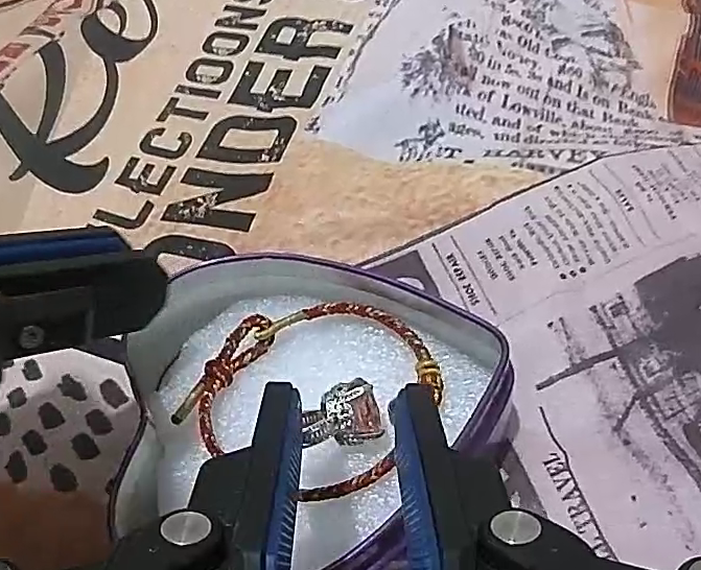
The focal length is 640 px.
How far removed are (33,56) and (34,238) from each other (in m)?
0.219

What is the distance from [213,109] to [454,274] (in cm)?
13.6

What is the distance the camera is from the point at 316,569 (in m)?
0.125

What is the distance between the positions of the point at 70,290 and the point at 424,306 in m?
0.088

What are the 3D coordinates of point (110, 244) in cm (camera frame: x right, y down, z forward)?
(-5.5, -0.9, 14.1)

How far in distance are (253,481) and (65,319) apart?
0.171 ft

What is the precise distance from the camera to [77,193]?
0.251 meters

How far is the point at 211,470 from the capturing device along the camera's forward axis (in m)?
0.095

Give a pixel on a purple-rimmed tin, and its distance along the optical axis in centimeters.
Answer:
[494,351], 15.0 centimeters

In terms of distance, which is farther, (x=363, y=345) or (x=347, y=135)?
(x=347, y=135)

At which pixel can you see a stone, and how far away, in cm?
(353, 413), 15.4 cm

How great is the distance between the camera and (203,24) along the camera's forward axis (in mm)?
301

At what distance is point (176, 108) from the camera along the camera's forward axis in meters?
0.276

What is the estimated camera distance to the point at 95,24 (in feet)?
1.039

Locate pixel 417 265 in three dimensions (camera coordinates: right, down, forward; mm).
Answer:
(22, -6, 216)

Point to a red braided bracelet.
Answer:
[243, 340]

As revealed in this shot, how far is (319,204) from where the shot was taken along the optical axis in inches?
9.06

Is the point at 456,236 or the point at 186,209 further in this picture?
the point at 186,209

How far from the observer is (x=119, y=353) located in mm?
203

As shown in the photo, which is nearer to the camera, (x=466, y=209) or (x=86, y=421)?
(x=86, y=421)
